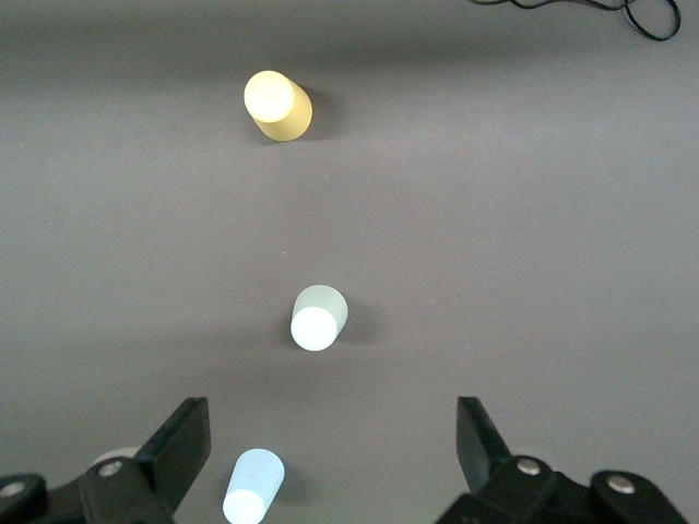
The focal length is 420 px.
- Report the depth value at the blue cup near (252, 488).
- 561 millimeters
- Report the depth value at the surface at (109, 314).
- 611 millimeters
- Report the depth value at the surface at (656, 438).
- 618 millimeters
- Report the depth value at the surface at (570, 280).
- 584 millimeters
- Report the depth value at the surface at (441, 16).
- 535 millimeters
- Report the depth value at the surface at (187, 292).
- 602 millimeters
